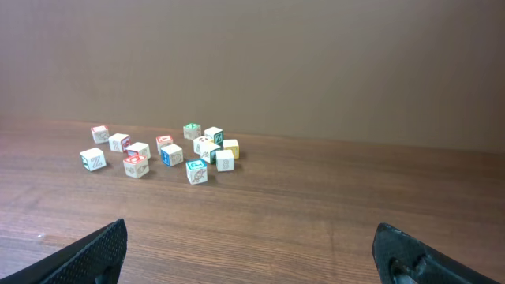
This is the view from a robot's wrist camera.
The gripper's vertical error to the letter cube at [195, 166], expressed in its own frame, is 14.7cm down.
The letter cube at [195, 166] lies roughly 35.1cm from the fingertips.
